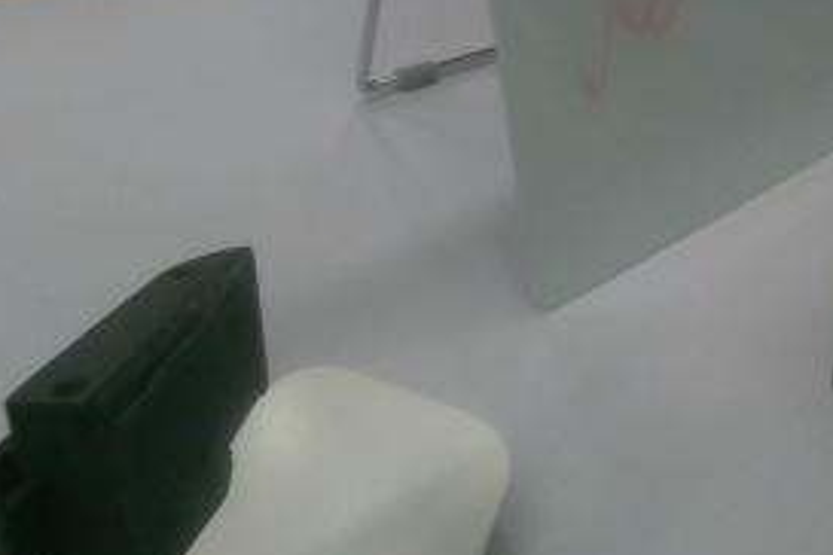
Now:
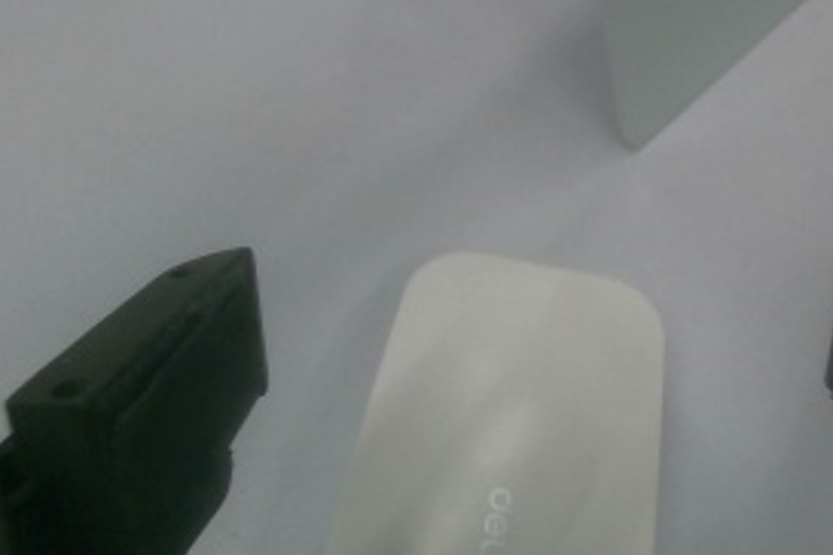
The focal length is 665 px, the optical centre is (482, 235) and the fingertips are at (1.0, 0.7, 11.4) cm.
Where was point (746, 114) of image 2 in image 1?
[660, 298]
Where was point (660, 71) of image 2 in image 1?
[574, 243]
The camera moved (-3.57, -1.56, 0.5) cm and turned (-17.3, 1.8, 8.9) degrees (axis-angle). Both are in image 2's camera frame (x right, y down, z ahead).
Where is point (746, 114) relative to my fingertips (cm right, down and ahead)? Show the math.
In image 1: (660, 298)
Lens distortion: small
Corrected for the turn = (660, 298) rotated by (17.3, -1.8, -8.9) degrees = (633, 69)
Disparity in x = 633 - 746 = -113 px
Pixels from centre = 633 - 482 = 151 px
Depth = (focal length * move right - pixels from centre * move ahead) / disparity = (665 * (-3.57) - 151 * 0.5) / (-113) = (-2374.05 - 75.5) / (-113) = -2449.55 / (-113) = 21.7 cm
Right of the camera = (x - centre x) * depth / focal length = (746 - 482) * 21.7 / 665 = 8.6 cm
Down from the camera = (y - centre y) * depth / focal length = (114 - 235) * 21.7 / 665 = -3.9 cm
From the fingertips = (right, down, depth) - fingertips = (8.6, -3.9, 21.7) - (1.0, 0.7, 11.4) = (7.6, -4.6, 10.3) cm
Would the fingertips close on that exact spot? no
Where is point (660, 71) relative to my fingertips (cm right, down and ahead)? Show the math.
In image 1: (574, 243)
Lens distortion: small
Corrected for the turn = (574, 243) rotated by (17.3, -1.8, -8.9) degrees = (541, 24)
Disparity in x = 541 - 660 = -119 px
Pixels from centre = 541 - 482 = 59 px
Depth = (focal length * move right - pixels from centre * move ahead) / disparity = (665 * (-3.57) - 59 * 0.5) / (-119) = (-2374.05 - 29.5) / (-119) = -2403.55 / (-119) = 20.2 cm
Right of the camera = (x - centre x) * depth / focal length = (660 - 482) * 20.2 / 665 = 5.4 cm
Down from the camera = (y - centre y) * depth / focal length = (71 - 235) * 20.2 / 665 = -5.0 cm
From the fingertips = (right, down, depth) - fingertips = (5.4, -5.0, 20.2) - (1.0, 0.7, 11.4) = (4.4, -5.7, 8.8) cm
Would the fingertips close on that exact spot? no
